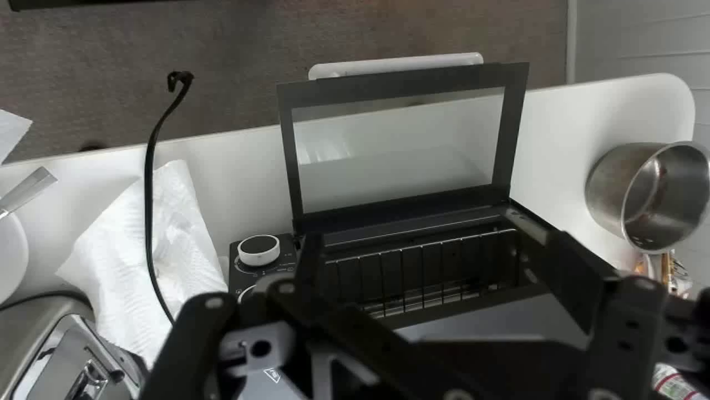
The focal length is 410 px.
Operator: If I'm looking through this camera, how far away is the metal pot located at column 646, row 188?
Robot: about 23.9in
Operator: Tell me how far it is between the metal pot located at column 646, row 188 and the point at column 538, row 204.
Robot: about 6.9in
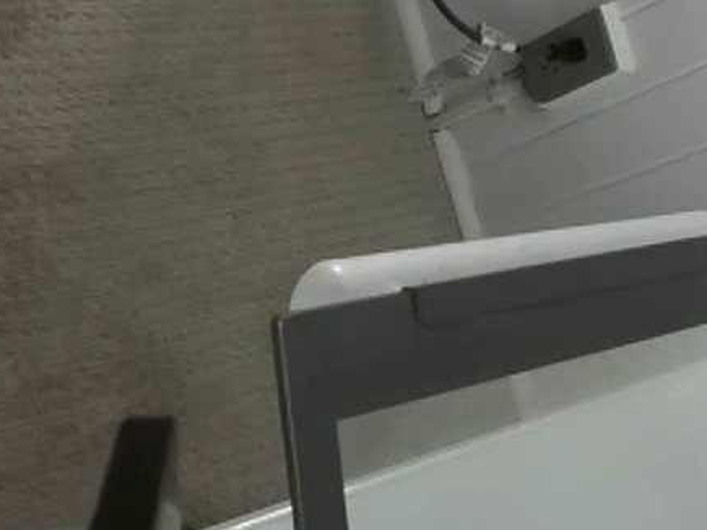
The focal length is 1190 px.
Operator: If I'm looking through this camera, how far away is the point at column 49, row 195?
Robot: about 45.1in
Operator: Tell me how far it is between the point at column 644, row 338 and the point at column 264, row 33.
Robot: about 42.8in
